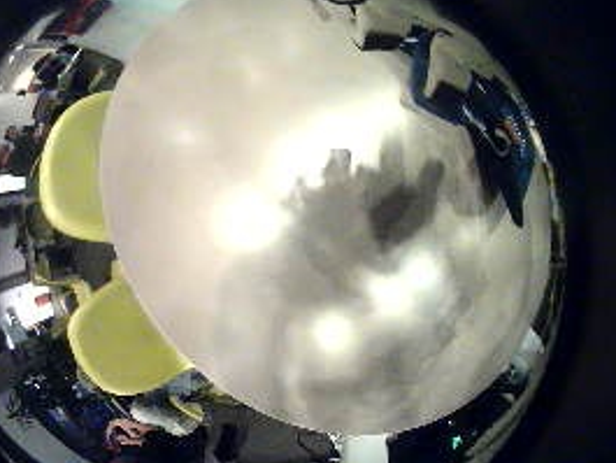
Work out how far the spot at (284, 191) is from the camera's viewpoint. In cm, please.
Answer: 13.1
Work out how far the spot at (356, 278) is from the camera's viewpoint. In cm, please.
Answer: 13.4
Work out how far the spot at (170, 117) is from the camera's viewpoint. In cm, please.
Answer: 12.7
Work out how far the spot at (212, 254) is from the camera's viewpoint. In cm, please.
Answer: 13.6
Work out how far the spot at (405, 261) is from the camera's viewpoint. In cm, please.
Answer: 13.2
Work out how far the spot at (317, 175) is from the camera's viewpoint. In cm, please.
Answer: 12.9
